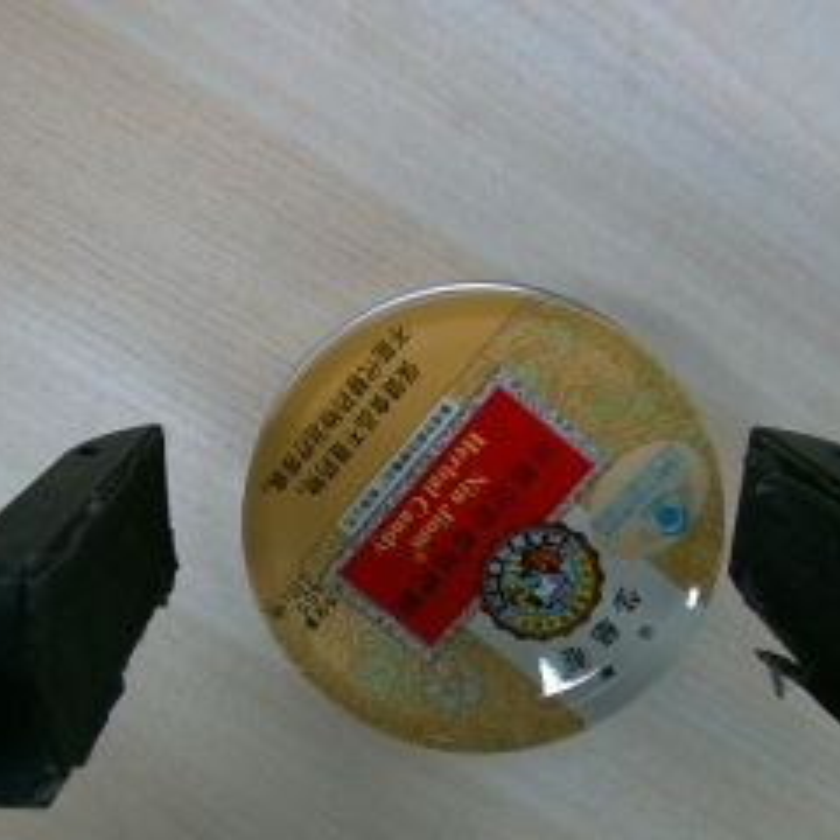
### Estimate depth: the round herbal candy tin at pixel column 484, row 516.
110 mm or so.

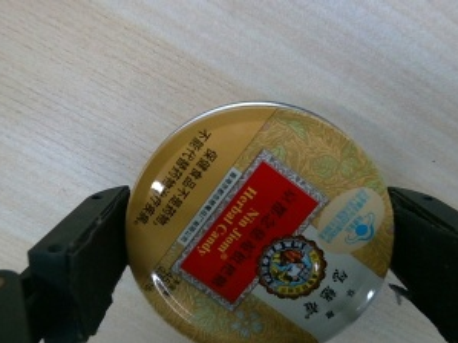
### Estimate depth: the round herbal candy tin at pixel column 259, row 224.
86 mm or so.

